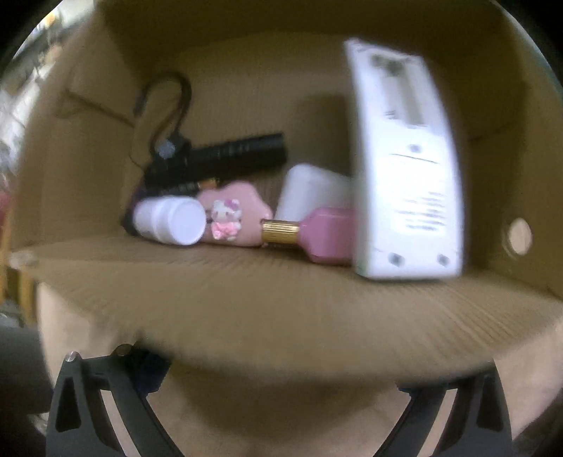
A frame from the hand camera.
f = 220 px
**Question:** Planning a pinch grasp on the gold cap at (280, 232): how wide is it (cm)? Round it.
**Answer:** Approx. 1 centimeter

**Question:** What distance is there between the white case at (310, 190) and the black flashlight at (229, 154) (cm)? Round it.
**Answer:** Approx. 5 centimeters

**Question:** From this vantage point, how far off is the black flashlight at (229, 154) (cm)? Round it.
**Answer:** Approx. 11 centimeters

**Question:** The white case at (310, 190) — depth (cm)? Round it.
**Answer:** Approx. 10 centimeters

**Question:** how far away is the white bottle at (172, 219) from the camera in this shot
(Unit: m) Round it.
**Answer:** Approx. 0.10 meters

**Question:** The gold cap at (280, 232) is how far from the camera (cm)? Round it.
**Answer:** Approx. 10 centimeters

